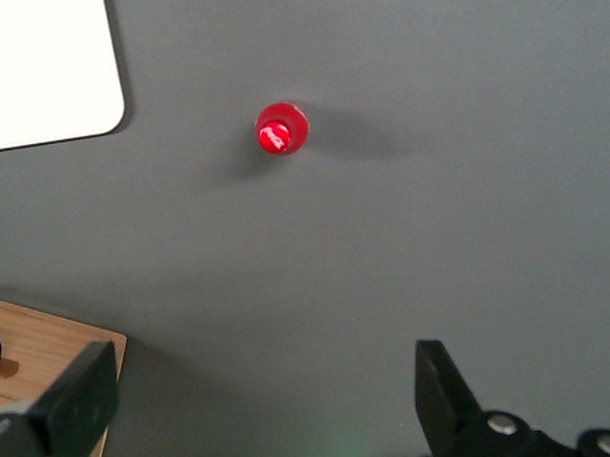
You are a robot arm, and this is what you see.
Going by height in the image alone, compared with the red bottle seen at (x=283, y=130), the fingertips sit lower.
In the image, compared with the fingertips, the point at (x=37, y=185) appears higher.
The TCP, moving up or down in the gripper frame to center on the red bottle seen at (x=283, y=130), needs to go 5.5 cm up.
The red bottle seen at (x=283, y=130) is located 29.7 cm from the end effector's fingertips.
